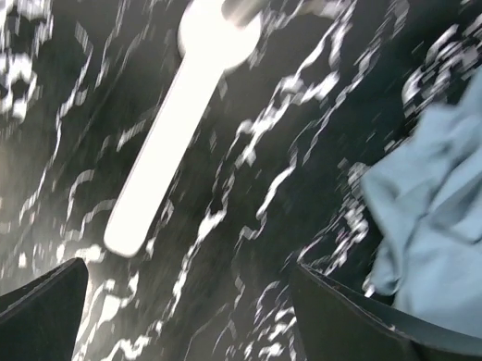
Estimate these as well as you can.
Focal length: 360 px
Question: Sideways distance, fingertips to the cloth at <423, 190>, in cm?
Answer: right by 21.9 cm

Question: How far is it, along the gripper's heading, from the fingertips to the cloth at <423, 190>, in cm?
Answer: 15.8 cm

